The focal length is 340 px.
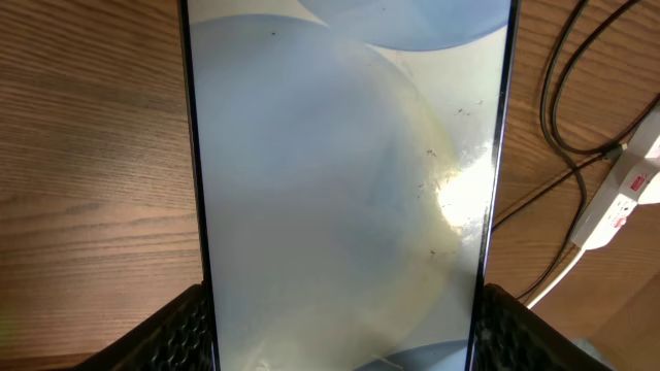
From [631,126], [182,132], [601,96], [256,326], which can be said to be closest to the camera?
[256,326]

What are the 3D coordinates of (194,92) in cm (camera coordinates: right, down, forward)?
(-3.1, -2.1, 7.5)

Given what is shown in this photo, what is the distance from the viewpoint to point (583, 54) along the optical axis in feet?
1.029

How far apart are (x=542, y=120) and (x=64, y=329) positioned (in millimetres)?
502

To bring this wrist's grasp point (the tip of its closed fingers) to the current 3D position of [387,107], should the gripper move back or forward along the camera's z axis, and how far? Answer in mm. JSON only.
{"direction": "back", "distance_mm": 17}

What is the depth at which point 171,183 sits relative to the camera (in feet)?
0.850

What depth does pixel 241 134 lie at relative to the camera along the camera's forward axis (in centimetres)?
7.9

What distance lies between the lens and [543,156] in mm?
376

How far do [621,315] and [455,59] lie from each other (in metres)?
0.944

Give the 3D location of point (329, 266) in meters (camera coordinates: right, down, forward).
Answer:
(0.000, 0.021, 0.090)

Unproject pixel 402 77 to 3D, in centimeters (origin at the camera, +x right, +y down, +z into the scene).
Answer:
(1.6, -2.5, 7.7)

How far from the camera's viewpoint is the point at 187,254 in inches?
11.79

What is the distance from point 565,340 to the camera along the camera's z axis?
0.210 ft

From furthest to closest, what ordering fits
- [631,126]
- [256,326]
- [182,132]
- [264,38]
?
[631,126], [182,132], [256,326], [264,38]

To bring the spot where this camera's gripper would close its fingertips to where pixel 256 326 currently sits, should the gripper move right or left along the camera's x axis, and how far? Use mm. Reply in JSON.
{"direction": "left", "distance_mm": 20}

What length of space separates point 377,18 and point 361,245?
0.055 m

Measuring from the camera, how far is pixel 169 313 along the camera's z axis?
7.6 centimetres

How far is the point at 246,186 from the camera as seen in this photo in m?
0.082

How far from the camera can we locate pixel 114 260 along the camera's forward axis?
0.281 meters

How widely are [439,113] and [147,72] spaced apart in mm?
204

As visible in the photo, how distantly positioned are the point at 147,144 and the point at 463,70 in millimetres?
228

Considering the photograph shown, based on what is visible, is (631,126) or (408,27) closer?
(408,27)

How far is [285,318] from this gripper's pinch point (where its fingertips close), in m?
0.013

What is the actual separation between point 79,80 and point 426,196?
0.225 metres

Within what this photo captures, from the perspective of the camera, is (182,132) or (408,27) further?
(182,132)

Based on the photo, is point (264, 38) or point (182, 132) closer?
point (264, 38)

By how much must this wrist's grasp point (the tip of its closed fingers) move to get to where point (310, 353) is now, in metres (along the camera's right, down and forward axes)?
(-0.005, 0.016, 0.003)
